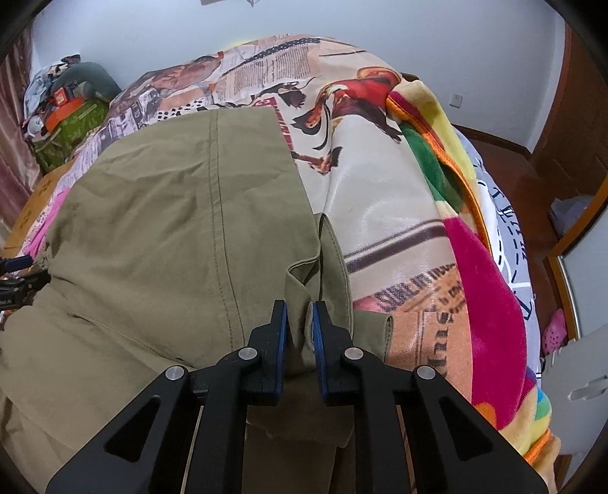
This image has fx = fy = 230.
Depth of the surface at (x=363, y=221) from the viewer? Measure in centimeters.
13.8cm.
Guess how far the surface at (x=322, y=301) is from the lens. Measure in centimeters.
10.5cm.
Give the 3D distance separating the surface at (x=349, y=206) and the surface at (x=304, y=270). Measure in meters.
0.052m.
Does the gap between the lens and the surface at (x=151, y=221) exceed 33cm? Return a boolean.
False
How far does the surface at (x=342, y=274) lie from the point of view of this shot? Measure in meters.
0.119m.
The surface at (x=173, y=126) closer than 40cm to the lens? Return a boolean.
True
